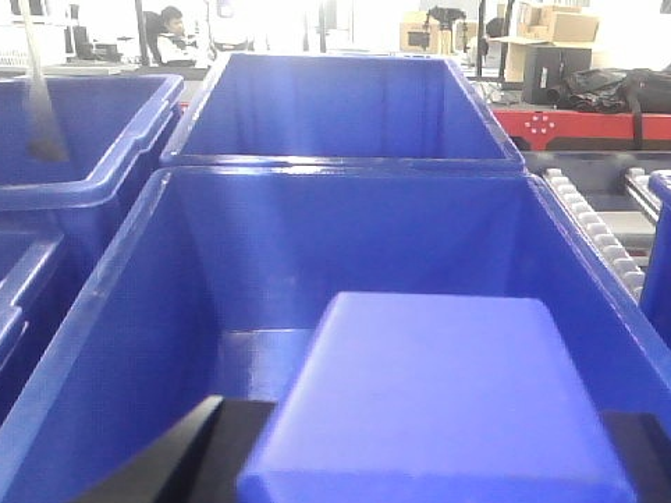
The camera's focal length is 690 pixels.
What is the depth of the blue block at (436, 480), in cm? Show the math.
Physical size ≈ 4.1 cm
Opposite edges: (238, 480), (628, 480)
Size in the image = 628 - 238 = 390 px
Depth = focal length · physical size / size in the image = 690 · 4.1 / 390 = 7.3 cm
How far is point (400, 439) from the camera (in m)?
0.078
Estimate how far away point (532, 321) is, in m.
0.112
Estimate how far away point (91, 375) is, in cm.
39.1
